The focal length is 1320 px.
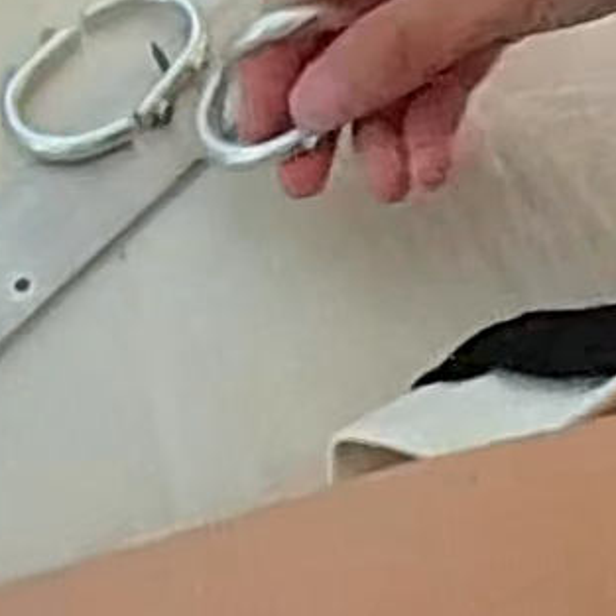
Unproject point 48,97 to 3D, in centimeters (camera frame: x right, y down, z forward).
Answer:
(-7.4, -5.9, 37.7)

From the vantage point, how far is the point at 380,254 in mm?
352

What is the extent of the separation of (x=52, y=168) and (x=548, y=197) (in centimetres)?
13.2

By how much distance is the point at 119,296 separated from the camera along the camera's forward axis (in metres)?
0.336

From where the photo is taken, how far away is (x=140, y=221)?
0.343m

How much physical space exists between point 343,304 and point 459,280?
3.2 centimetres

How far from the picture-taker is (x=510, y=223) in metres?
0.359

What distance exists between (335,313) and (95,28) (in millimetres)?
109

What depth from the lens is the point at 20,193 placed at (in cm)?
34.7

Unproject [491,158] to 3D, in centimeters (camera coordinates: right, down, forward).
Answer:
(4.8, -3.9, 36.1)

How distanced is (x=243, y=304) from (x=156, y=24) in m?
0.088

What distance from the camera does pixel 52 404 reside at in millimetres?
323

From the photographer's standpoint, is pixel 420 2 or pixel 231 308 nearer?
pixel 420 2

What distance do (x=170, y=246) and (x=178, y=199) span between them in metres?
0.013

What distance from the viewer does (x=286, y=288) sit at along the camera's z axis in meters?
0.346

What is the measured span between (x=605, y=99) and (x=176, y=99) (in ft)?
0.386

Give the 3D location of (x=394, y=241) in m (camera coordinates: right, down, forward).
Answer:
(0.022, -0.017, 0.353)

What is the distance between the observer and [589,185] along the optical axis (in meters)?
0.367

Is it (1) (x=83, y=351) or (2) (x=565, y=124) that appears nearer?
(1) (x=83, y=351)

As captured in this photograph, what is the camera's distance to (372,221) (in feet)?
1.159
